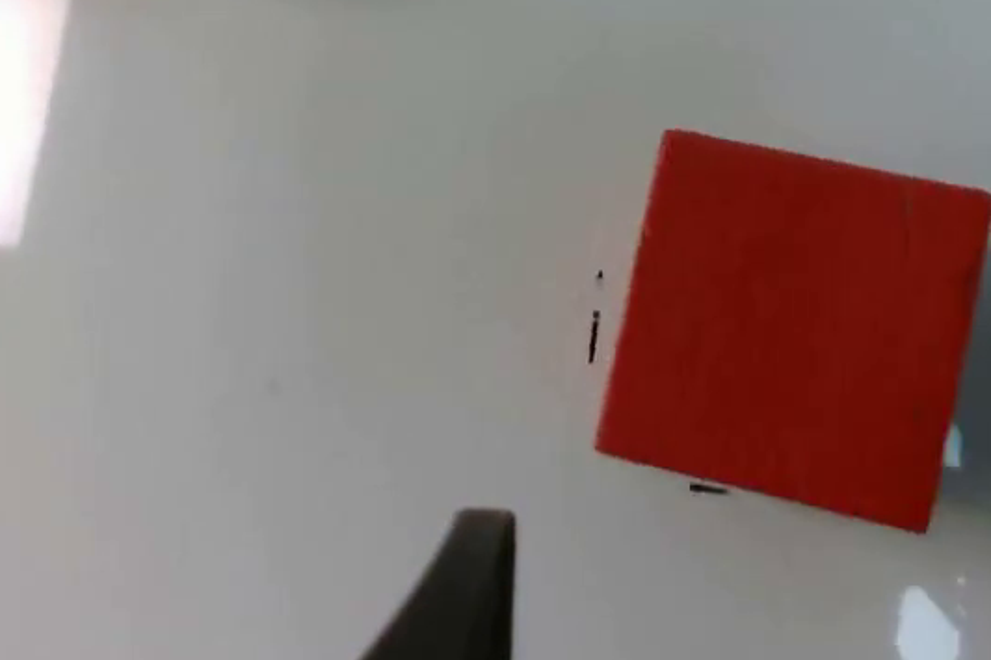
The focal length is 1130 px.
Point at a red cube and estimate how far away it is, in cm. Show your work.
Pixel: (798, 324)
Edge pixels: (630, 292), (959, 363)
Size in pixels = sqrt((959 - 630)**2 + (363 - 292)**2) = 337 px
Real size ~ 4.7 cm
Depth = focal length * real size / size in pixels = 1130 * 4.7 / 337 = 15.8 cm
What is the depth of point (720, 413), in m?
0.162
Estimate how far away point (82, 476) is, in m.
0.242
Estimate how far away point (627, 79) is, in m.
0.230
